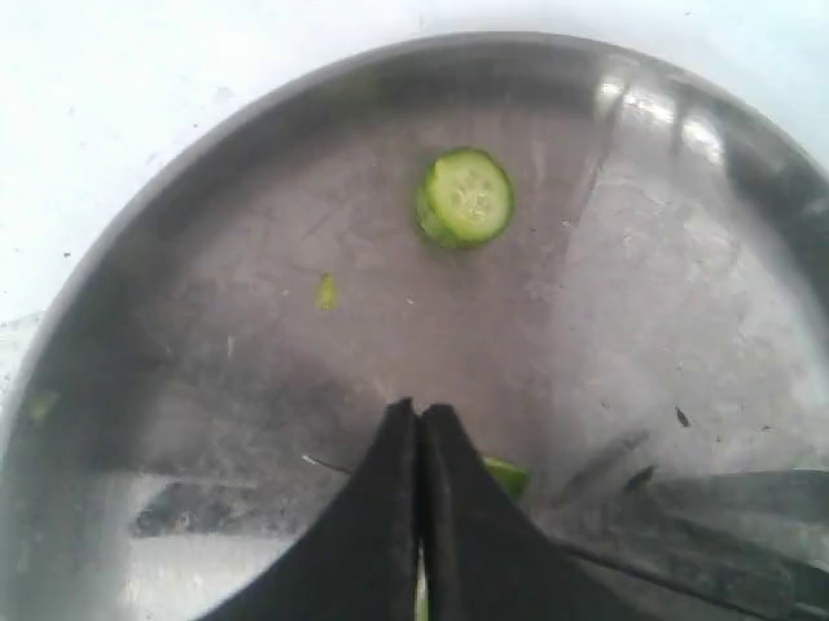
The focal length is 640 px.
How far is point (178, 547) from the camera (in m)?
0.15
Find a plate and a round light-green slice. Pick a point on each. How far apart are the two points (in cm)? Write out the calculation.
Plate: pixel (170, 259), depth ≈ 15.6 cm
Round light-green slice: pixel (465, 197), depth ≈ 17.1 cm
Offset in the image plane ≈ 7.5 cm
Depth offset = 17.1 − 15.6 = 1.5 cm
Total distance = √(offset in the image plane² + depth offset²) = √(7.5² + 1.5²) = 7.6 cm
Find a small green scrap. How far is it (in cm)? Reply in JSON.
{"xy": [327, 291], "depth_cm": 16.9}
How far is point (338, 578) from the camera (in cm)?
6.6
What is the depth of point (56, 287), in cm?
15.2
